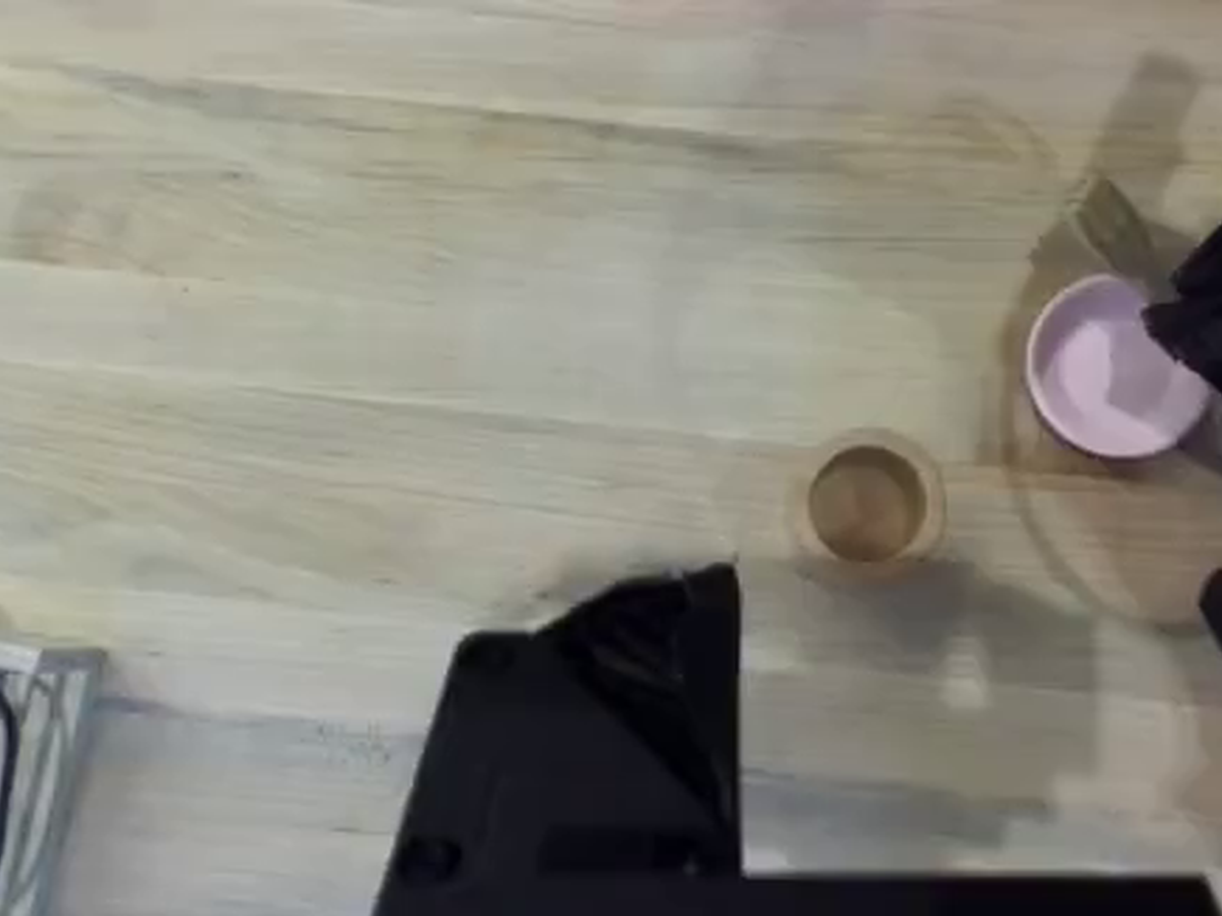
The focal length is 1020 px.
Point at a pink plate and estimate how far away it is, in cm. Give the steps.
Location: (1122, 397)
Edge pixels: (1052, 301), (1158, 450)
Apparent size = sqrt((1158 - 1052)**2 + (450 - 301)**2) = 183 px
Physical size ~ 7.7 cm
Depth = focal length * physical size / apparent size = 1020 * 7.7 / 183 = 42.9 cm
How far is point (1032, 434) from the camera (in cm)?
44.1
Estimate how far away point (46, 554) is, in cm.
43.9
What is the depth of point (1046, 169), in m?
0.455
